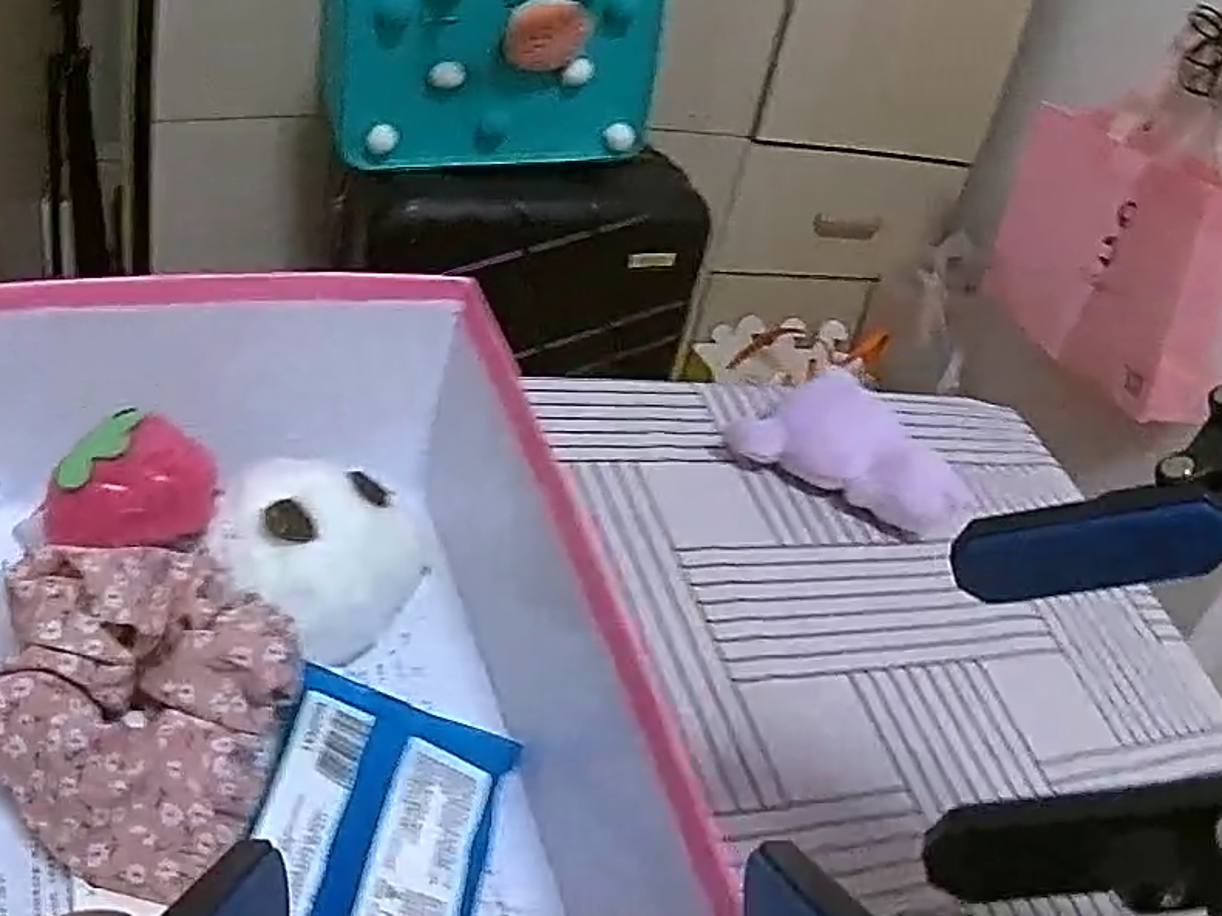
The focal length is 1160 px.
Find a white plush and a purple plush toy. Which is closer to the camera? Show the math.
White plush: at (357, 566), depth ≈ 37.5 cm
Purple plush toy: at (830, 433), depth ≈ 53.3 cm
Depths: 37.5 < 53.3
Closer to the camera: white plush
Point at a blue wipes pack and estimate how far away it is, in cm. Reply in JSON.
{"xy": [383, 796], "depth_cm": 35.2}
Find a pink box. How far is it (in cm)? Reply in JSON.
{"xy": [607, 893], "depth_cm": 32.2}
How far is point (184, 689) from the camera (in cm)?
32.3
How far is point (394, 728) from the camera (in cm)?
36.6
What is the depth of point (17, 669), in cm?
30.5
